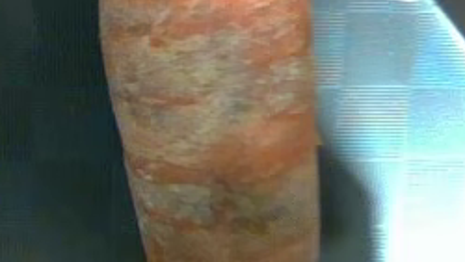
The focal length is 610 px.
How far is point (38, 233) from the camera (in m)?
0.099
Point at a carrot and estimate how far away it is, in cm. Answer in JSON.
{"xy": [207, 21], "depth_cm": 6.8}
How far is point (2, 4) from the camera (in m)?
0.090
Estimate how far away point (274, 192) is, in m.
0.074
